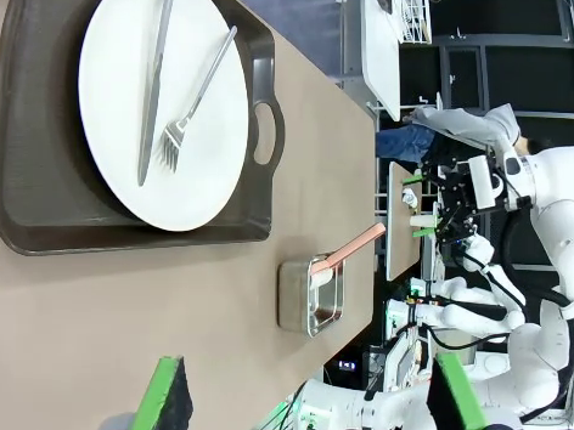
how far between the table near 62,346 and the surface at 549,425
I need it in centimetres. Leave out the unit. 534.6
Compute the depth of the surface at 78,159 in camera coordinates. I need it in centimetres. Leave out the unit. 32.3
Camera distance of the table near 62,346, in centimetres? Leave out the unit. 30.5
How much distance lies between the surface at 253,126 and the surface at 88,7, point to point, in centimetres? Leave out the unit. 29.3
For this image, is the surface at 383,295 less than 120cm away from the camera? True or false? False.
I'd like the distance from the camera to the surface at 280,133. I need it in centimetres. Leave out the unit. 60.4
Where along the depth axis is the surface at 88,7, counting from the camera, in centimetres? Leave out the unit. 31.8
